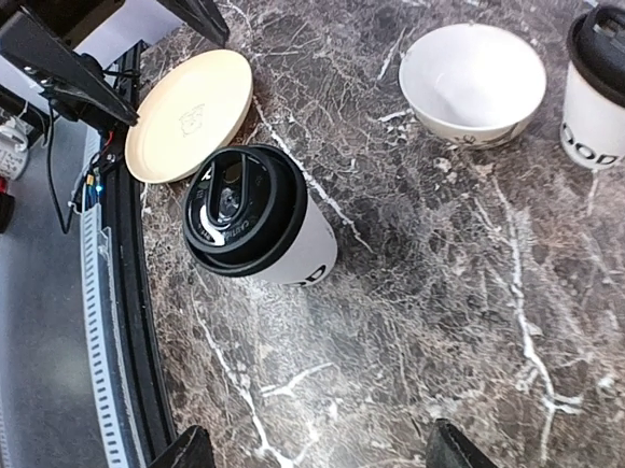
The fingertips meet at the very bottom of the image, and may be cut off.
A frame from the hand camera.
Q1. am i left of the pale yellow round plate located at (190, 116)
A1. No.

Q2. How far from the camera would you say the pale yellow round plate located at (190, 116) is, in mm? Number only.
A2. 430

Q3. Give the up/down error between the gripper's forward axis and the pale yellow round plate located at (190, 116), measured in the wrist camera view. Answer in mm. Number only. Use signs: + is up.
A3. 66

